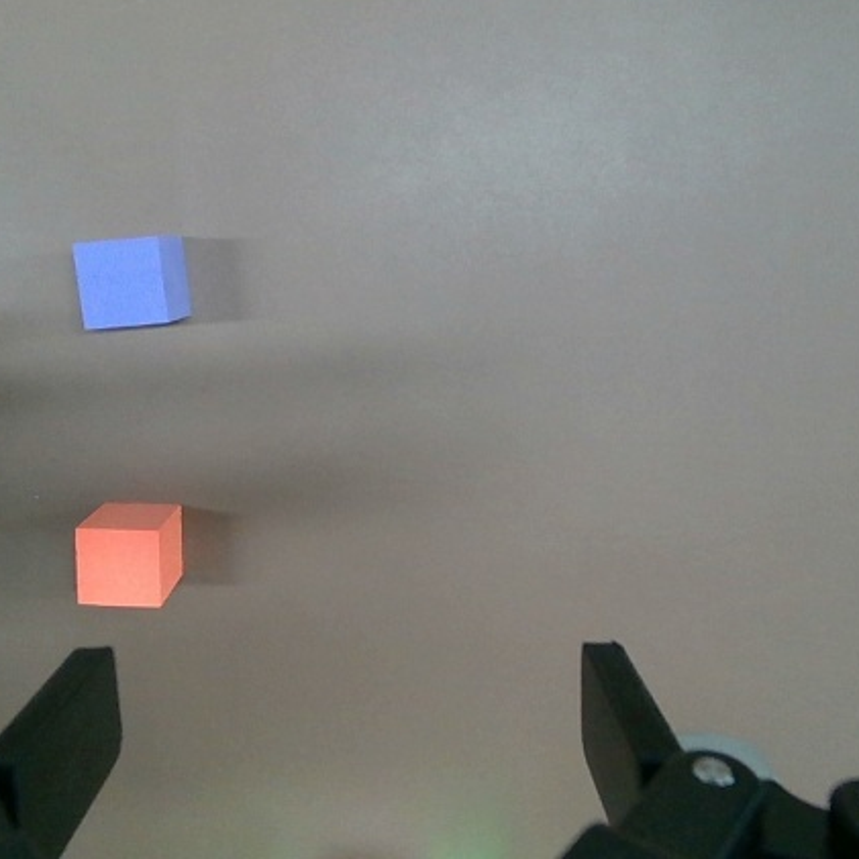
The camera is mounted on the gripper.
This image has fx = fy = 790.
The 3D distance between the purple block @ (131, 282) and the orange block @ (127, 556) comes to 0.199 m.
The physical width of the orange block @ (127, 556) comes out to 0.080 m.
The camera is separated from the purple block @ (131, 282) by 0.536 m.
